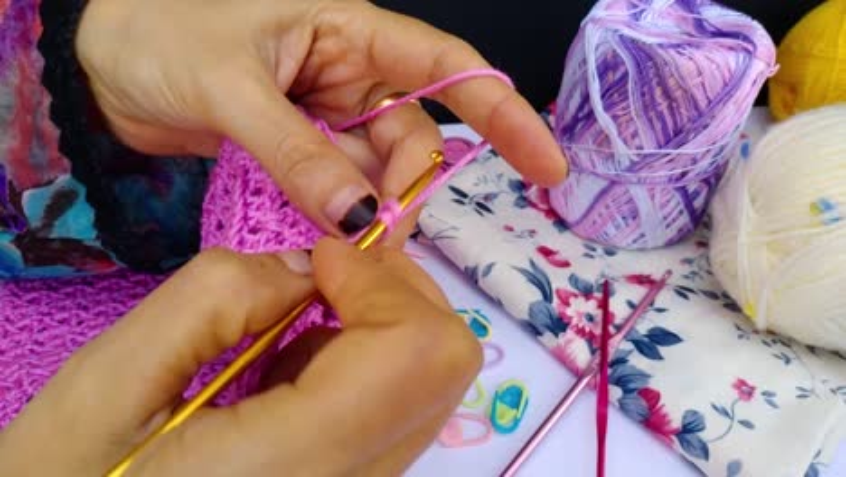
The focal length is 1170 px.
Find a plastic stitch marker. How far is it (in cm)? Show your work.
Pixel: (458, 430)
Endpoints: (438, 436), (488, 427)
Size in pixels = √((488 − 438)² + (436 − 427)²) = 51 px
True size ≈ 2.0 cm
Distance = focal length × true size ÷ size in pixels = 1170 × 2.0 ÷ 51 = 45.9 cm
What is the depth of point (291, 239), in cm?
39.9
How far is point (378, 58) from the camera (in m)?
0.43
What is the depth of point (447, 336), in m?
0.31
